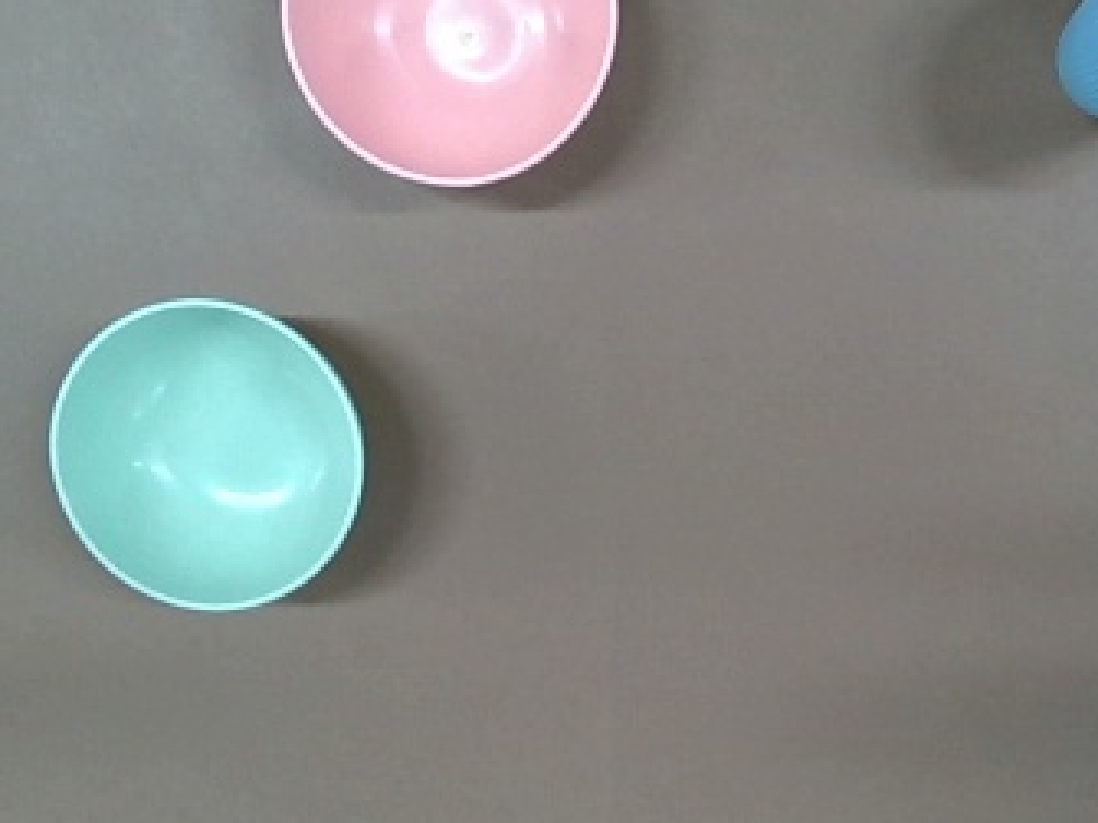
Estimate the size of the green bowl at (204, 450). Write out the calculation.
Physical span ≈ 13.5 cm
Opposite edges: (63, 383), (350, 527)
Span in pixels = √((350 - 63)² + (527 - 383)²) = 321 px
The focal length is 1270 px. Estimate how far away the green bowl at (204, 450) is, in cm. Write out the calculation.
Depth = focal length × physical span / span in pixels = 1270 × 13.5 / 321 = 53.4 cm
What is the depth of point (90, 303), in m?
0.582
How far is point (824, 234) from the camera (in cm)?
56.9
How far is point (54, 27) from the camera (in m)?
0.560
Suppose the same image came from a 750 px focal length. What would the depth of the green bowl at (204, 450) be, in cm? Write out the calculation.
Depth = focal length × physical span / span in pixels = 750 × 13.5 / 321 = 31.5 cm
